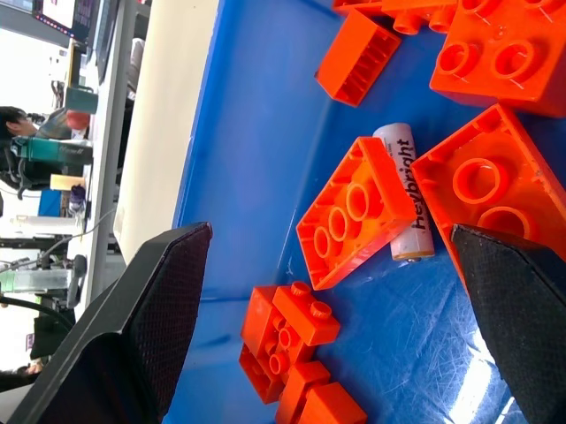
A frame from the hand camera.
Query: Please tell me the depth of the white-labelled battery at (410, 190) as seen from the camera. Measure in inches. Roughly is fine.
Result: Approximately 5 in
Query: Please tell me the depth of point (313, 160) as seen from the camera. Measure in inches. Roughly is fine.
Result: Approximately 7 in
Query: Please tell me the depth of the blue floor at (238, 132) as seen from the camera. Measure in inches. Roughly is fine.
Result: Approximately 6 in
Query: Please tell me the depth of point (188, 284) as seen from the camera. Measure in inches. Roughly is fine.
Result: Approximately 3 in
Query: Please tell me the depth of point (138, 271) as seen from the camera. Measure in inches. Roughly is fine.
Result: Approximately 3 in
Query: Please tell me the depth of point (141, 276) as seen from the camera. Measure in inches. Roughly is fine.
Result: Approximately 3 in
